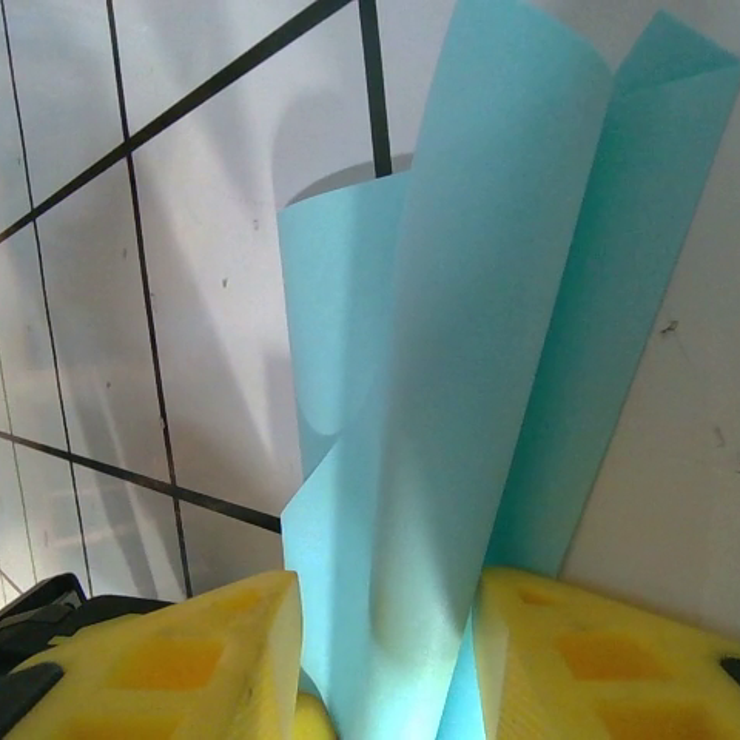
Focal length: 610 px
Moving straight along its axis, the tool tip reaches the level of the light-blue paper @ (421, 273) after 10 mm.
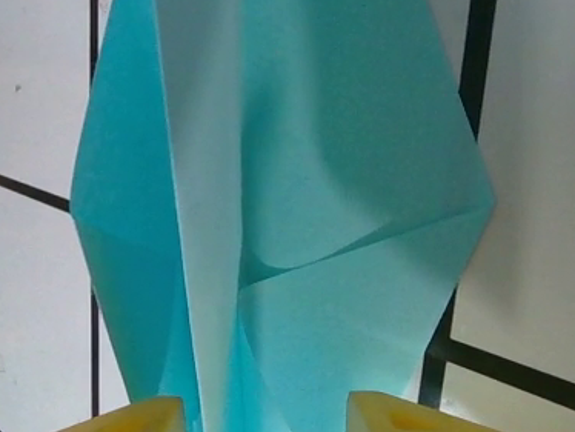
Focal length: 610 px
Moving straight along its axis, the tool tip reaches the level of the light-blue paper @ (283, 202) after 29 mm.
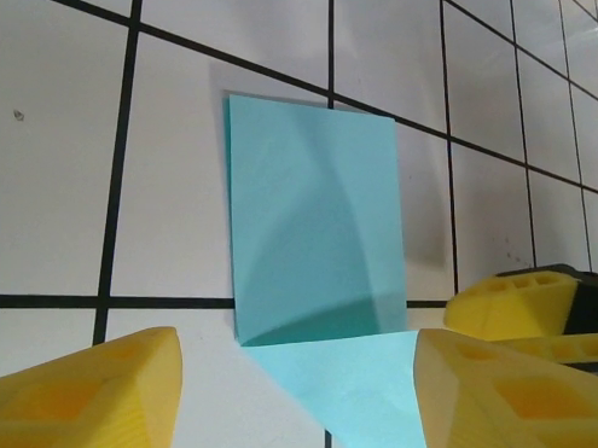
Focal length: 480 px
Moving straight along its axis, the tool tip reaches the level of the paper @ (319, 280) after 101 mm.
